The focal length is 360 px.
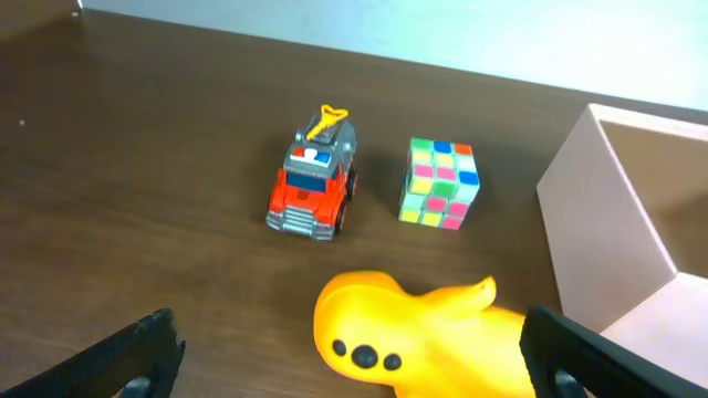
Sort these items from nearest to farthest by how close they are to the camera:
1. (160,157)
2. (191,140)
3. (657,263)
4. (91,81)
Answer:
(657,263)
(160,157)
(191,140)
(91,81)

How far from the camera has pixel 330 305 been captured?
20.6cm

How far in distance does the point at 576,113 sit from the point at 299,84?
15.89 inches

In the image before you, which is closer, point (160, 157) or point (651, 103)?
point (160, 157)

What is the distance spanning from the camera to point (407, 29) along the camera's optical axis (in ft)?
1.854

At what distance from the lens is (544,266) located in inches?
12.17

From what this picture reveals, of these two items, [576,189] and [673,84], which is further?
[673,84]

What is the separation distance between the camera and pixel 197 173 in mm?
349

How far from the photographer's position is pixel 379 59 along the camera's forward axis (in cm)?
58.5

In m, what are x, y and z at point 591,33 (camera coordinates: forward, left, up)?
(0.528, -0.350, 0.248)

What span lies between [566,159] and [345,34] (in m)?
0.404

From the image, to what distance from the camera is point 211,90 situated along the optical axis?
0.463 m

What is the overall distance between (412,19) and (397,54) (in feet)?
0.191

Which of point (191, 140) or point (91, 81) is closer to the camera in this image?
point (191, 140)

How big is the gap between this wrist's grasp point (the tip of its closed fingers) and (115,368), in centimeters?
5.3

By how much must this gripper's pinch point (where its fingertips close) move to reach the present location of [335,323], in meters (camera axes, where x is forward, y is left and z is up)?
(0.103, 0.010, -0.034)

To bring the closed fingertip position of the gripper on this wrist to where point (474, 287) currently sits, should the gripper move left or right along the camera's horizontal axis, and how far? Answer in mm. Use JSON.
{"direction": "right", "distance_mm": 67}

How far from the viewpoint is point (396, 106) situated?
478 millimetres

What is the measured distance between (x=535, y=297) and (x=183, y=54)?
0.551m

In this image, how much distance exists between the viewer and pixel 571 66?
56.2 cm

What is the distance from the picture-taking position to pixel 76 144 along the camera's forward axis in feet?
1.188

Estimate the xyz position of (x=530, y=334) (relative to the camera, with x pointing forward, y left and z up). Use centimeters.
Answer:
(9.2, -4.5, -3.5)

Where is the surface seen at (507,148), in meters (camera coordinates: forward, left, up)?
(0.435, -0.184, 0.063)

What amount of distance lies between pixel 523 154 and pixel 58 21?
2.381 feet

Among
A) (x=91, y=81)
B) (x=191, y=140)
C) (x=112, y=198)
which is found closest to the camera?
(x=112, y=198)

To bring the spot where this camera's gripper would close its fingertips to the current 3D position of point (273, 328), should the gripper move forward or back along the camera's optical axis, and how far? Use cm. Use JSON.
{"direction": "forward", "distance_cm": 15.1}

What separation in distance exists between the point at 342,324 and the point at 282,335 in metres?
0.068
